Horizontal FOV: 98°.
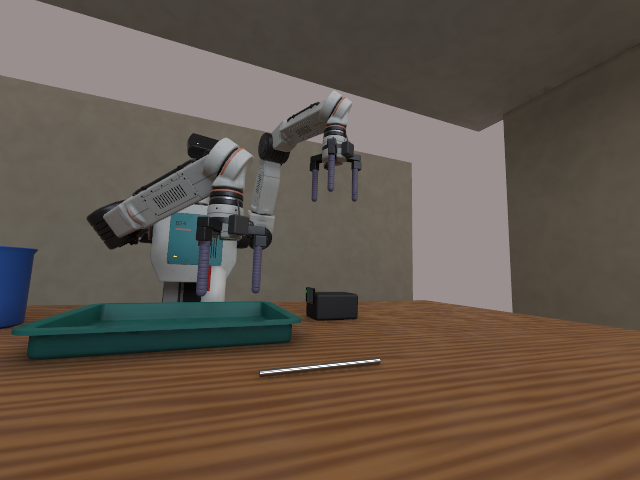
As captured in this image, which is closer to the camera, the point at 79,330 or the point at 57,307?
the point at 79,330

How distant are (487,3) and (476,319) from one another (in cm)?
446.0

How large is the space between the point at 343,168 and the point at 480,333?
7290 mm

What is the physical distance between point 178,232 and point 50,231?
5.870m

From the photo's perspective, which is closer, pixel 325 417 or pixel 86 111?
pixel 325 417

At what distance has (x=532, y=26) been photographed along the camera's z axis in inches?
144.95

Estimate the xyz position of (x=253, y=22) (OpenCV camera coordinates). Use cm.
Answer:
(-88.9, -290.9, 374.3)

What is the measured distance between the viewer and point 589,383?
0.807ft

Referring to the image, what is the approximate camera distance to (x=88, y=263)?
17.031 feet

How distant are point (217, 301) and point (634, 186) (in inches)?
222.67

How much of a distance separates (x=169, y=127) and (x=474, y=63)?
582.2 cm

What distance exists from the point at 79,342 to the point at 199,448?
0.718ft

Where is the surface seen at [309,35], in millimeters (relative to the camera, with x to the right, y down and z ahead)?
(-147, -2867, 3923)

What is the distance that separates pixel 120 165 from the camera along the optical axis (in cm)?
553.1

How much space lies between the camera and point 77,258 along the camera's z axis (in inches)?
202.25

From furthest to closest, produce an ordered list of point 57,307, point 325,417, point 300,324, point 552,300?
point 552,300, point 57,307, point 300,324, point 325,417

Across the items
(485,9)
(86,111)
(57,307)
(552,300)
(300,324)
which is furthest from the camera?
(86,111)

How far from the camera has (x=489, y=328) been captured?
495mm

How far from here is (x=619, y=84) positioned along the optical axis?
4.058m

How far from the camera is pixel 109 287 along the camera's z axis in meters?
5.277

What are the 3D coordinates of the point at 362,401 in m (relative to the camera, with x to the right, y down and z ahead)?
(0.030, 0.115, 0.199)

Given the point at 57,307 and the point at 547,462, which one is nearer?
the point at 547,462

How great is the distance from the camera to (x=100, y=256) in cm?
527.0
